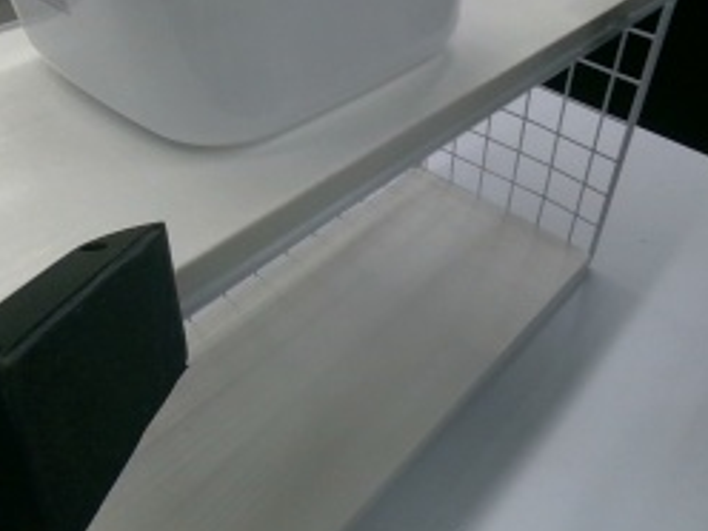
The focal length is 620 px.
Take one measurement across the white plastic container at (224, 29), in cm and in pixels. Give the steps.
Real size ≈ 12.9 cm
Edges: (29, 35), (446, 35)
Apparent size = 446 - 29 = 417 px
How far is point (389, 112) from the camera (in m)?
0.181
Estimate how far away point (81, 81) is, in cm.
18.3
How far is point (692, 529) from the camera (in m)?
0.302
